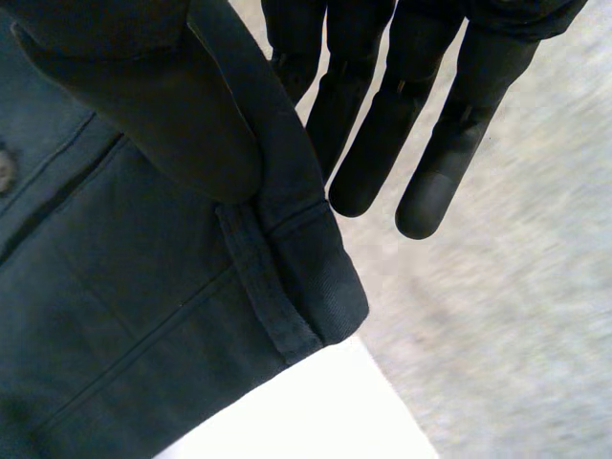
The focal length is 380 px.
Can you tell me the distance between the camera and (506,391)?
0.617 m

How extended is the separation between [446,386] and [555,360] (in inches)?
7.00

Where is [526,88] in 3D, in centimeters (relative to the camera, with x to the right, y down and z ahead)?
(34.4, -21.2, 57.4)

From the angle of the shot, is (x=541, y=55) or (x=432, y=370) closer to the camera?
(x=541, y=55)

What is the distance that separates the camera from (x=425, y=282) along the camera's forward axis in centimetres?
66.6

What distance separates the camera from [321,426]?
50.6 cm

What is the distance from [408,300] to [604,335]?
28.7 centimetres

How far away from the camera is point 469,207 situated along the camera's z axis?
62.3 cm

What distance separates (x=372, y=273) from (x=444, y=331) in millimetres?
159

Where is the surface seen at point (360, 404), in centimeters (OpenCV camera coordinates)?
(9.2, 28.5, 60.3)

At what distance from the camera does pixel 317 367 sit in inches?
22.89

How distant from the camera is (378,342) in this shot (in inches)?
28.11

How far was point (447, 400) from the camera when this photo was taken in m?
0.662

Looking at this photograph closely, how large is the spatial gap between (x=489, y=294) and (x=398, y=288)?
0.494 ft

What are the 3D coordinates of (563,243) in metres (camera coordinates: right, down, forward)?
(0.396, 0.026, 0.566)

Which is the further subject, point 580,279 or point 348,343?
point 348,343

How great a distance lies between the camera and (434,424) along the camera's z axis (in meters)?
0.675

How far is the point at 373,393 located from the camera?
0.653 m

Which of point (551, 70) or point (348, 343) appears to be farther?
point (348, 343)

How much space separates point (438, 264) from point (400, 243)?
7.5 cm
